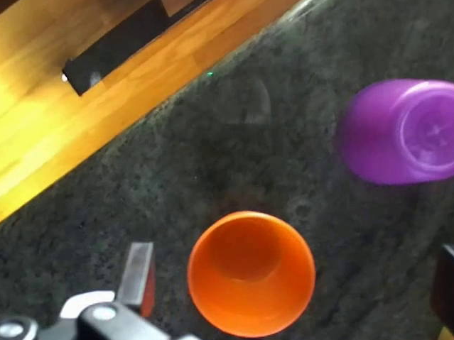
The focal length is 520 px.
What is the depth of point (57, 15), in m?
1.306
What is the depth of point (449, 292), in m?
0.150
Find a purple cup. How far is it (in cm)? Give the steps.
Pixel: (411, 131)
Opposite edges: (411, 79), (411, 184)
Span in pixels = 184 − 79 = 105 px
Actual span ≈ 6.2 cm
Depth = focal length × actual span ÷ span in pixels = 520 × 6.2 ÷ 105 = 30.7 cm
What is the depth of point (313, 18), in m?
0.374
